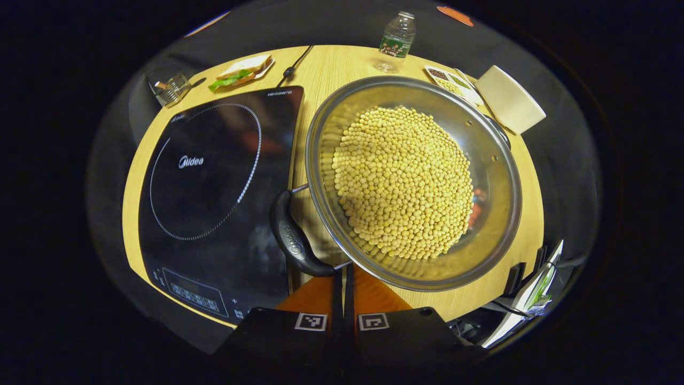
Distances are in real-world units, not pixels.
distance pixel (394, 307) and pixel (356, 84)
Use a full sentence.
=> Measured point to point, pixel (394, 307) and pixel (356, 84) are 18.6 centimeters apart.
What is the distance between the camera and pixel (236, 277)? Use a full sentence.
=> The z-distance from the camera to pixel (236, 277) is 9.2 centimeters.
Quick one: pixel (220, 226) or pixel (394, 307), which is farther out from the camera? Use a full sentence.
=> In terms of distance to the camera, between pixel (394, 307) and pixel (220, 226) the larger belongs to pixel (220, 226).
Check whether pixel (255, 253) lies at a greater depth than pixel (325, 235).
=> No.
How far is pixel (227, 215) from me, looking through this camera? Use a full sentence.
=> In this image, the depth of pixel (227, 215) is roughly 10.0 centimeters.
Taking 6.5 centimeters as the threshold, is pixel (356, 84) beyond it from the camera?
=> Yes.
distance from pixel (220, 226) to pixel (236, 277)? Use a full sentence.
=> Measured in 3D, the distance from pixel (220, 226) to pixel (236, 277) is 4.5 centimeters.
